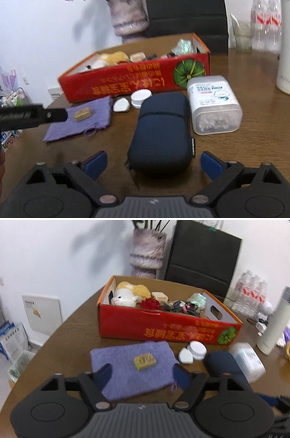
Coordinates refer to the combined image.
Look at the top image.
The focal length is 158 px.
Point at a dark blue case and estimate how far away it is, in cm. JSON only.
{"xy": [161, 130], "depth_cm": 16.8}
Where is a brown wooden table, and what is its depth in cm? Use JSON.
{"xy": [271, 143], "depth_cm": 15.5}
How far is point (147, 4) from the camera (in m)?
0.411
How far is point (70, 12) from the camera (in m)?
0.594
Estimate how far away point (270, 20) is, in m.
0.342
